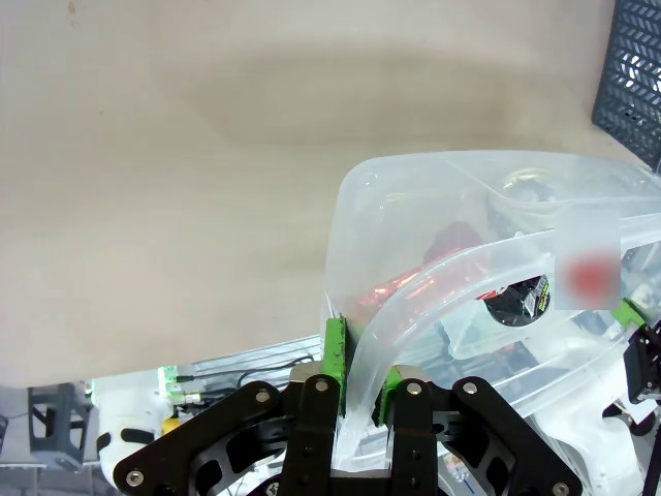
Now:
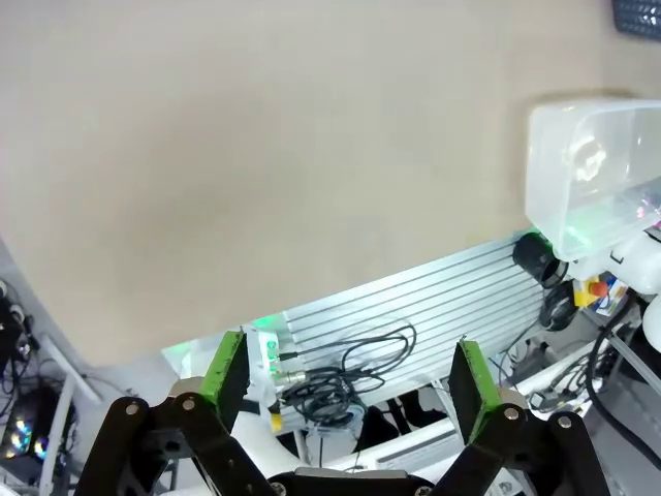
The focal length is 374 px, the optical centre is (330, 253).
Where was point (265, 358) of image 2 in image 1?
[162, 383]
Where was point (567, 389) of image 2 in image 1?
hidden
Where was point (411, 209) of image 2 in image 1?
[310, 294]
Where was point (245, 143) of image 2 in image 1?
[136, 229]
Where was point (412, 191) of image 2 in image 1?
[313, 280]
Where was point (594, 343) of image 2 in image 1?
hidden
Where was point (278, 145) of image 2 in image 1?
[170, 234]
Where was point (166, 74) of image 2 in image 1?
[52, 153]
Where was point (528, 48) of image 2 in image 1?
[482, 144]
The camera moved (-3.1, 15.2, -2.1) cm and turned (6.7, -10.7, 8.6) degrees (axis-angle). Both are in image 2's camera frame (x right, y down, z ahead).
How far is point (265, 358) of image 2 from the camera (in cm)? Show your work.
In image 1: (162, 383)
Lens distortion: too large to triangulate
Depth: about 61.7 cm
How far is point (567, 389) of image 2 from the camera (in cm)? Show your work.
In image 1: hidden, so can't triangulate
Depth: about 92.7 cm
